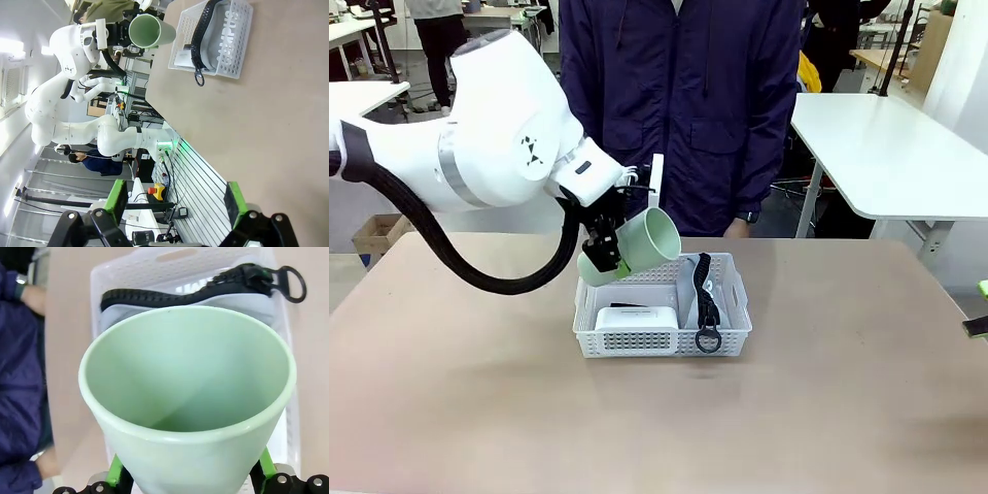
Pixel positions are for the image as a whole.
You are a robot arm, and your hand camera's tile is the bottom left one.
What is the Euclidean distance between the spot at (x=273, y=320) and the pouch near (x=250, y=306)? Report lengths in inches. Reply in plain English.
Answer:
distance from the spot at (x=273, y=320) to the pouch near (x=250, y=306) is roughly 1.2 in
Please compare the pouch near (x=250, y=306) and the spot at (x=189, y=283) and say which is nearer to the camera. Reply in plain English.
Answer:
In the depth comparison of the pouch near (x=250, y=306) and the spot at (x=189, y=283), the closer one is the pouch near (x=250, y=306).
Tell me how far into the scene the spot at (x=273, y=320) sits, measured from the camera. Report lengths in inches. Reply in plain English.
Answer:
The spot at (x=273, y=320) is at a depth of 8.2 in.
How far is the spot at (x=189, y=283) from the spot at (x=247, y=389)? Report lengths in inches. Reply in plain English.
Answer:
The vector from the spot at (x=189, y=283) to the spot at (x=247, y=389) has a length of 9.1 in.
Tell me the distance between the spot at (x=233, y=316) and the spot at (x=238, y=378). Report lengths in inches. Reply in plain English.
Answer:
The actual distance between the spot at (x=233, y=316) and the spot at (x=238, y=378) is close to 1.3 in.
